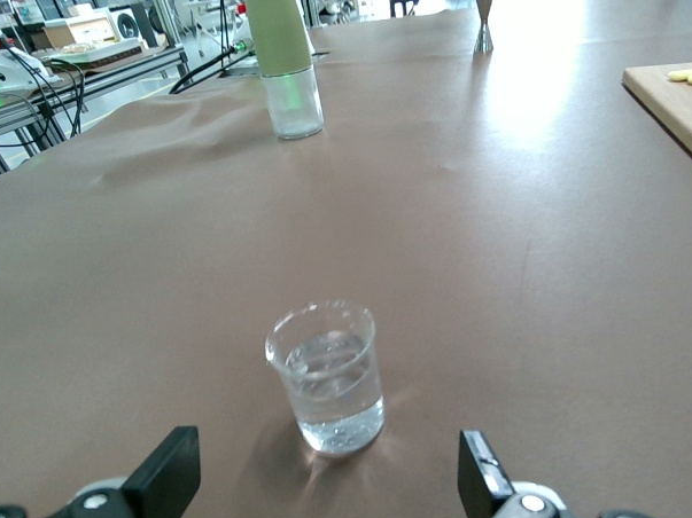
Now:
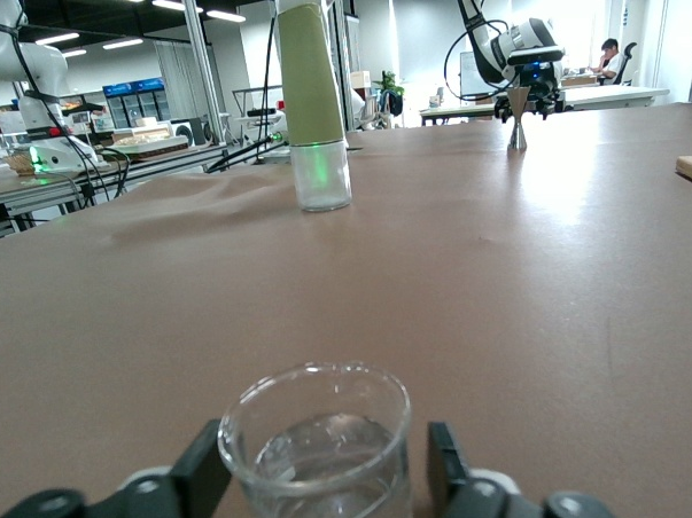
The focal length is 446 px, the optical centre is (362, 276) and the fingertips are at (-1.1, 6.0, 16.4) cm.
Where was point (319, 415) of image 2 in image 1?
[321, 332]
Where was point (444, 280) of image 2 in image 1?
[407, 211]
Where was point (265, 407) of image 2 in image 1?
[288, 331]
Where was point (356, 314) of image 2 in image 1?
[336, 248]
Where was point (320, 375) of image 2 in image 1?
[319, 309]
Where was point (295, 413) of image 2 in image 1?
[306, 333]
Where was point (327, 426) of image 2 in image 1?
[327, 339]
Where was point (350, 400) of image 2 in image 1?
[339, 323]
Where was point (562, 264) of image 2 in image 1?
[504, 191]
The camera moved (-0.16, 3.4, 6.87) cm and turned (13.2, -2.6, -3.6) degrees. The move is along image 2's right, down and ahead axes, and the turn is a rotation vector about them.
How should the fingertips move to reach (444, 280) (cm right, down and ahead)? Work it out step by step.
In image 1: (407, 211)
Lens distortion: small
Corrected for the turn = (407, 211) rotated by (-13.2, 2.6, 3.6) degrees = (428, 318)
Parallax in y = 318 - 280 = 38 px
Pixels from centre = 318 - 276 = 42 px
Depth = (focal length * move down - pixels from centre * move ahead) / parallax = (446 * 3.4 - 42 * 6.87) / 38 = (1516.4 - 288.54) / 38 = 1227.86 / 38 = 32.3 cm
Right of the camera = (x - centre x) * depth / focal length = (444 - 362) * 32.3 / 446 = 5.9 cm
Down from the camera = (y - centre y) * depth / focal length = (280 - 276) * 32.3 / 446 = 0.3 cm
Offset = (right, down, depth) - fingertips = (5.9, 0.3, 32.3) - (-1.1, 6.0, 16.4) = (7.0, -5.7, 15.9) cm
Would the fingertips close on that exact spot? no
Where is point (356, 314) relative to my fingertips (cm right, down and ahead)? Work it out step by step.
In image 1: (336, 248)
Lens distortion: small
Corrected for the turn = (336, 248) rotated by (-13.2, 2.6, 3.6) degrees = (355, 350)
Parallax in y = 350 - 314 = 36 px
Pixels from centre = 350 - 276 = 74 px
Depth = (focal length * move down - pixels from centre * move ahead) / parallax = (446 * 3.4 - 74 * 6.87) / 36 = (1516.4 - 508.38) / 36 = 1008.02 / 36 = 28.0 cm
Right of the camera = (x - centre x) * depth / focal length = (356 - 362) * 28.0 / 446 = -0.4 cm
Down from the camera = (y - centre y) * depth / focal length = (314 - 276) * 28.0 / 446 = 2.4 cm
Offset = (right, down, depth) - fingertips = (-0.4, 2.4, 28.0) - (-1.1, 6.0, 16.4) = (0.7, -3.6, 11.6) cm
Would the fingertips close on that exact spot? no
